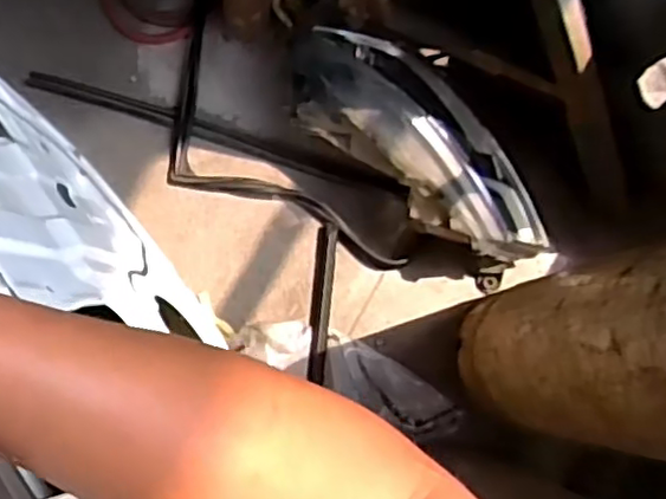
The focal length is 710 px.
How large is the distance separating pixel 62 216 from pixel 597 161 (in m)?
0.858

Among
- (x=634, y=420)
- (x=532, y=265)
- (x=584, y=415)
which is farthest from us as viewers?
(x=532, y=265)

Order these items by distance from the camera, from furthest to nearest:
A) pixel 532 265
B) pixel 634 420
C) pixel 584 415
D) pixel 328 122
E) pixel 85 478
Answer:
pixel 532 265 > pixel 328 122 > pixel 584 415 > pixel 634 420 > pixel 85 478

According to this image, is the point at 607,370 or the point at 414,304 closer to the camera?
the point at 607,370

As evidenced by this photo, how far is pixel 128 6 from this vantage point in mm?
1444

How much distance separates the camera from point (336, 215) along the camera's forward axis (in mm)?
1416

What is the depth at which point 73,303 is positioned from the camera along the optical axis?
2.434 feet

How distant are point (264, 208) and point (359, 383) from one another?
1.238ft

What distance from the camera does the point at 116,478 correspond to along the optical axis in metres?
0.252

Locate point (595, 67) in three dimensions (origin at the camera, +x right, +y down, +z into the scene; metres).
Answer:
(0.353, -0.254, 1.135)

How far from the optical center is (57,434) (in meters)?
0.241

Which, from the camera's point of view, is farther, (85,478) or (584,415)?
(584,415)

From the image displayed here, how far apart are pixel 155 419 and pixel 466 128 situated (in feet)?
3.756

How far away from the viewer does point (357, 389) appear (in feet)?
4.410

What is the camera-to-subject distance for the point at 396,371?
4.524ft

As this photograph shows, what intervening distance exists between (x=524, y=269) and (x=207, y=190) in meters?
0.596

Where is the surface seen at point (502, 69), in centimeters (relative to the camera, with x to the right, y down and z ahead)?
(24.4, -27.4, 119.9)

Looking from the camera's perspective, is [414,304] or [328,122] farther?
[414,304]

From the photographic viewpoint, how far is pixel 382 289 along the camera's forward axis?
55.73 inches

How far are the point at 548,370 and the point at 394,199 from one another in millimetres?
490

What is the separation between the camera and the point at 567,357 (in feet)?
3.076

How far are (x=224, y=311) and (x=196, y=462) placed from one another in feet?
3.786

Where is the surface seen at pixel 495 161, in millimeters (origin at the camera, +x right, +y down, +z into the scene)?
(261, -148, 1330)
